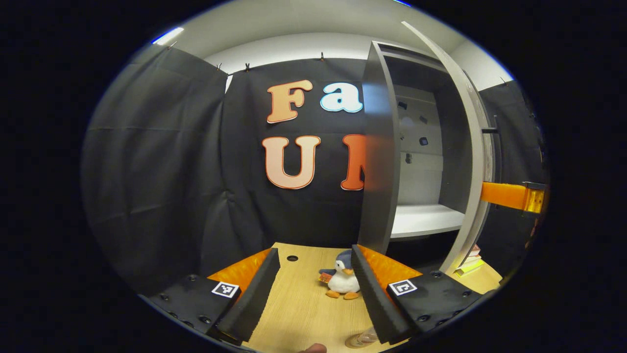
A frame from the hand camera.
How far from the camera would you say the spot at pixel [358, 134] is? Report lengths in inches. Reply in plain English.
In camera coordinates, the spot at pixel [358, 134] has a depth of 30.0 in.
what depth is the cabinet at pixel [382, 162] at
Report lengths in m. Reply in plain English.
The distance from the camera to the cabinet at pixel [382, 162] is 0.400 m.
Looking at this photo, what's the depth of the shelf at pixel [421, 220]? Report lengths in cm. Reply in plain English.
In camera coordinates, the shelf at pixel [421, 220] has a depth of 38.4 cm.
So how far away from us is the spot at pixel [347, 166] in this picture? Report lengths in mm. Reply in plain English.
Relative to the camera, the spot at pixel [347, 166] sits at a depth of 786 mm.
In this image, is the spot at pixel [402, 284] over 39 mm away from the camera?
Yes
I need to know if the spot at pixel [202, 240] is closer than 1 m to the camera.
Yes
